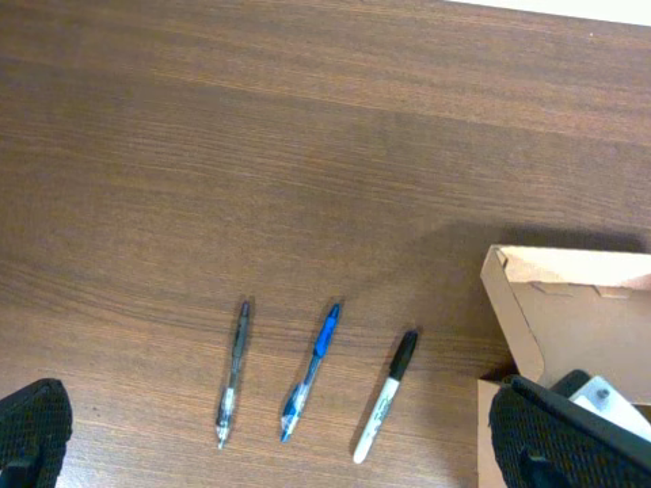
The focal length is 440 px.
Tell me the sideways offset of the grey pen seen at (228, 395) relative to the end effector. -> 57 mm to the left
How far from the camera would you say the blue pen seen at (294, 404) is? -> 431 mm
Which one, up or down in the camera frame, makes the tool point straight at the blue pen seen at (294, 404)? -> down
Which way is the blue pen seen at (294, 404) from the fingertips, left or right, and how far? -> 9 mm to the right
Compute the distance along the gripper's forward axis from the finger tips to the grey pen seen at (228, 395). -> 255 mm
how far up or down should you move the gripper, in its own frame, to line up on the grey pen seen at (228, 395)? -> 253 mm down
